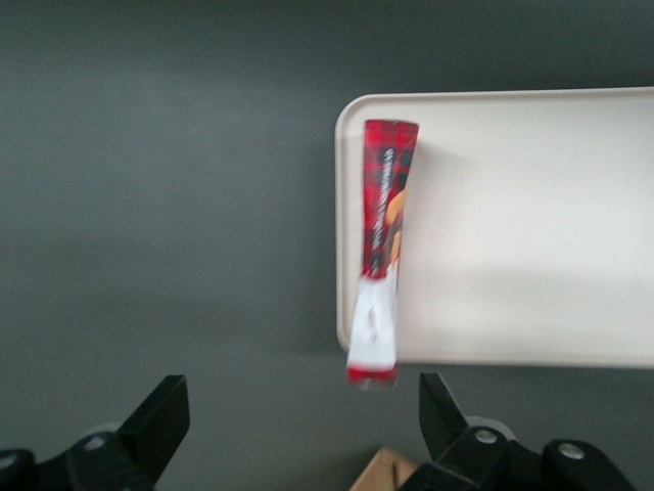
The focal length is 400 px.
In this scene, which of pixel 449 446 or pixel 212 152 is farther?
pixel 212 152

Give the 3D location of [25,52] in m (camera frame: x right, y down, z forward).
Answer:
(-0.314, -0.204, 0.408)

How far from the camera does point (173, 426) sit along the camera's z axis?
0.134 m

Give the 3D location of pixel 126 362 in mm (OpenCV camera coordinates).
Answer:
(-236, 129, 457)

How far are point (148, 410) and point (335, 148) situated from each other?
1.044ft

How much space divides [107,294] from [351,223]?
28.5cm

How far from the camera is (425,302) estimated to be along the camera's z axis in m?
0.410

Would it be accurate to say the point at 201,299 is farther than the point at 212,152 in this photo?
Yes

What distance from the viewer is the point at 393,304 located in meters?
0.314

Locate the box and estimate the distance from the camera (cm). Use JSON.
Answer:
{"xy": [381, 234], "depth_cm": 29.4}

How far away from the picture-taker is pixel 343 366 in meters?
0.432

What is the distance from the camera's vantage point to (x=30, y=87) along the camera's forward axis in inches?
16.27

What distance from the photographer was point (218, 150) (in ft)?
1.333

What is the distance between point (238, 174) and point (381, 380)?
245 millimetres

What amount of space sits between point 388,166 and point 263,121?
0.558 ft

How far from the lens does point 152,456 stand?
4.68 inches

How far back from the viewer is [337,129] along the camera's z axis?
1.271 ft

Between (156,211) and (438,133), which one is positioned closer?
(438,133)
